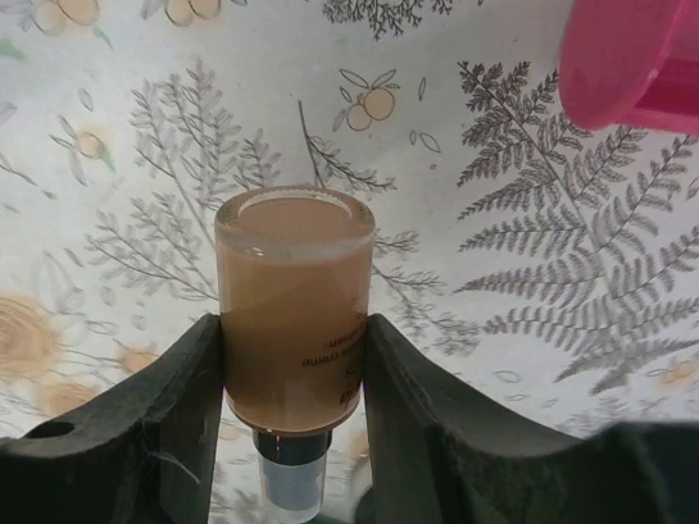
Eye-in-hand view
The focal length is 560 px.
The camera sees the surface at x=27, y=340 at a depth of 8 in.
Of the pair the surface at x=187, y=141 and the surface at x=328, y=340, the one farther out is the surface at x=187, y=141.
The distance from the camera to the surface at x=126, y=101 is 7 in.
The surface at x=264, y=337 has a depth from the camera of 5 in.
The z-distance from the camera to the surface at x=157, y=55 is 6 in.
